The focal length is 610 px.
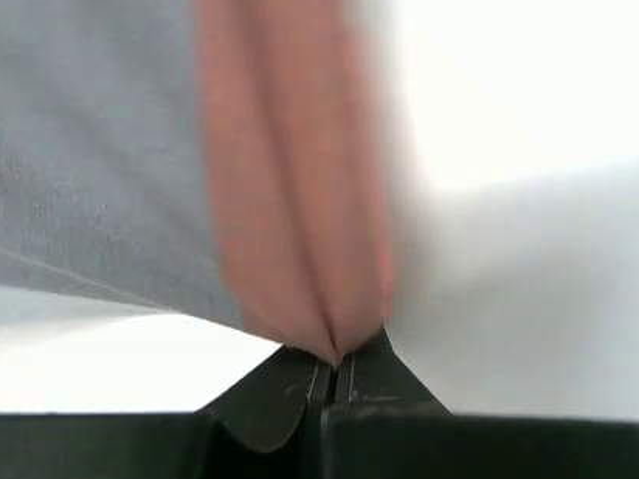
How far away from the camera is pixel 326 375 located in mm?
96

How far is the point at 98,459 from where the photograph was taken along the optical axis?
0.033 metres

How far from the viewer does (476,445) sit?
0.105 feet

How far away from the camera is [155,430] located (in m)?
0.034

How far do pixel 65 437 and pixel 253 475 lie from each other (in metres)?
0.016

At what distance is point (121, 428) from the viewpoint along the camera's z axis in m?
0.034

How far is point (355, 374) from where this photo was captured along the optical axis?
0.312ft

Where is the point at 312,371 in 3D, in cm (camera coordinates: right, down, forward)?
(-0.1, 2.1, 9.7)

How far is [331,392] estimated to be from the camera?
0.292 ft

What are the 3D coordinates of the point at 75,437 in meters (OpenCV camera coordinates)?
(-0.013, 0.011, 0.034)

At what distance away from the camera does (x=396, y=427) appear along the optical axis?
0.110 ft

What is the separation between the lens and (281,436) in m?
0.069

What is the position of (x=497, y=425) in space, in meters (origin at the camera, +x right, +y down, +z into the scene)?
(0.010, 0.010, 0.033)
